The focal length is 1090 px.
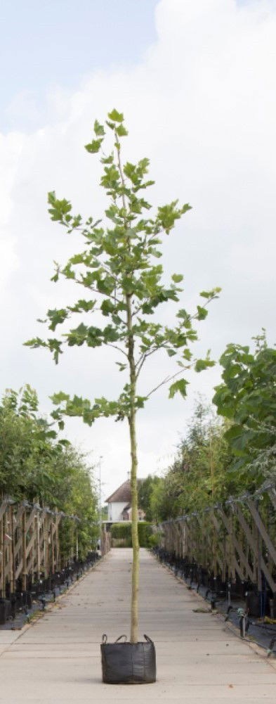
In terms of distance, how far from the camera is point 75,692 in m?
10.3

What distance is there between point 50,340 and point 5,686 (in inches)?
139

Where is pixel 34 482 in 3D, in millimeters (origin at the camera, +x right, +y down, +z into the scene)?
(-1944, 2430, 20406)

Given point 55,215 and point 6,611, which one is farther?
point 6,611

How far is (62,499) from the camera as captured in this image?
32.8 meters

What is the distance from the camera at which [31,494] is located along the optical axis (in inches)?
852

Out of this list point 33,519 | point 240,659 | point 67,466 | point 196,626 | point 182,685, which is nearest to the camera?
point 182,685

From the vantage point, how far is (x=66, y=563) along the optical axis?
37094mm

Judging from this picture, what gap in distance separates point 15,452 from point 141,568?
30.5 meters

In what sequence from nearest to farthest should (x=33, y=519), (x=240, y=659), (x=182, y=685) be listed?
1. (x=182, y=685)
2. (x=240, y=659)
3. (x=33, y=519)

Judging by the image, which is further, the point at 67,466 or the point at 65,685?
the point at 67,466

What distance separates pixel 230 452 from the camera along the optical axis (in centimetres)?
1440

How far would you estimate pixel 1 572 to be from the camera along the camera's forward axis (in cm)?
1989

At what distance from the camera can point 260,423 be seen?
12.7 m

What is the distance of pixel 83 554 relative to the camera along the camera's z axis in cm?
4234

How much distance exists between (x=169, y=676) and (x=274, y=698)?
181 centimetres

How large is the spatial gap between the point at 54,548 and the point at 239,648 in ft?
66.4

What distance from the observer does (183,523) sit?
39.0 metres

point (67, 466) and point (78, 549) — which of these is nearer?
point (67, 466)

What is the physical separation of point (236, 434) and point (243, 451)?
272mm

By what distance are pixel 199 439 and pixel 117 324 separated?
73.2 ft

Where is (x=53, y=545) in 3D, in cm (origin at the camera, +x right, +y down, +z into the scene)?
(-259, 593, 3350)

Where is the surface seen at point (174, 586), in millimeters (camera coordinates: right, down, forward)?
(1080, 6918, 32281)
